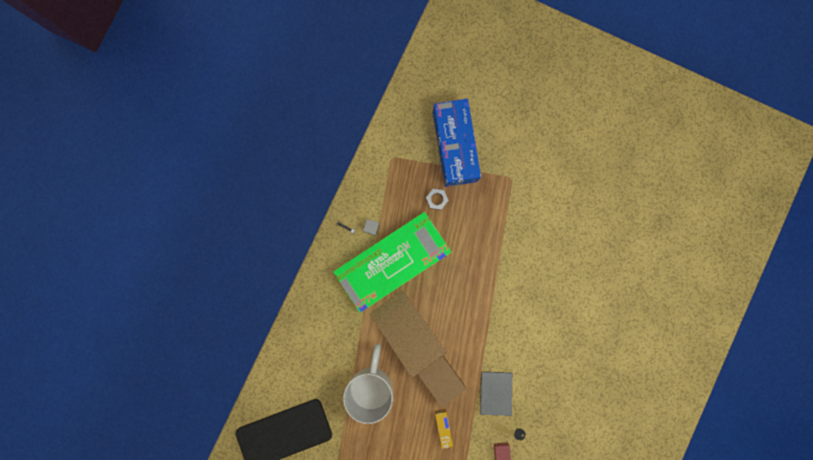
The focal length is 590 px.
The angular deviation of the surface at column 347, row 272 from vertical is 90 degrees.
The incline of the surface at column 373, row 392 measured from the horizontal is 0 degrees.
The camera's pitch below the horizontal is 86 degrees.
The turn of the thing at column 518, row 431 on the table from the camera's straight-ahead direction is 73 degrees.
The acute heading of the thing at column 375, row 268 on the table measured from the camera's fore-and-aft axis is 56 degrees.
